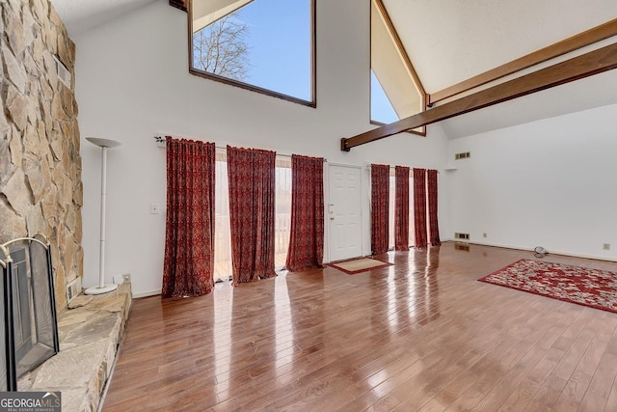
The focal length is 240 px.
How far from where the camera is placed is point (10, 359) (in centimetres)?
118

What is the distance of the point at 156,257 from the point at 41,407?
222 centimetres

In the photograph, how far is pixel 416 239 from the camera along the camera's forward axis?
20.7ft

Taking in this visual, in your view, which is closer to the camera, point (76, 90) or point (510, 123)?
point (76, 90)

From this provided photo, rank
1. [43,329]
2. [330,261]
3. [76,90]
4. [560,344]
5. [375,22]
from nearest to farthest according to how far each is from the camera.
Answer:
[43,329]
[560,344]
[76,90]
[330,261]
[375,22]

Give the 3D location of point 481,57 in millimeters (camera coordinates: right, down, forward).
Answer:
(3791, -3253, 5312)

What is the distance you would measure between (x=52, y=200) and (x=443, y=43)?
290 inches

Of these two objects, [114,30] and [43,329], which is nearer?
[43,329]

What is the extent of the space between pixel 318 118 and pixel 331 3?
2.36 meters

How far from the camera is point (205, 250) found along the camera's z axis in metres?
3.35

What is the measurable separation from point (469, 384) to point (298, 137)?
154 inches

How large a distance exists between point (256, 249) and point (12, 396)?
277cm

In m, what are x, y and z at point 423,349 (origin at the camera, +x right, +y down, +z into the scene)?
(0.96, 1.20, 2.03)

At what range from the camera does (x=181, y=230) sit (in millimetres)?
3211

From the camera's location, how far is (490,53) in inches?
203

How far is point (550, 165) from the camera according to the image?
5512 millimetres

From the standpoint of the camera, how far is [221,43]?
386 centimetres

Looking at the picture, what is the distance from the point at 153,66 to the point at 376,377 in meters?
4.24

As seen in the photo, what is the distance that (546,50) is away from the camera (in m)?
4.61

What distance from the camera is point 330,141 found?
484 centimetres

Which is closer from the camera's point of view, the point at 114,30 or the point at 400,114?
the point at 114,30

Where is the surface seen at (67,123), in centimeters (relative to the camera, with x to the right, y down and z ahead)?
(-249, -84, 250)

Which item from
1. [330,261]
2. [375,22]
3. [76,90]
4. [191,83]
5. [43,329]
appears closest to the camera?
[43,329]
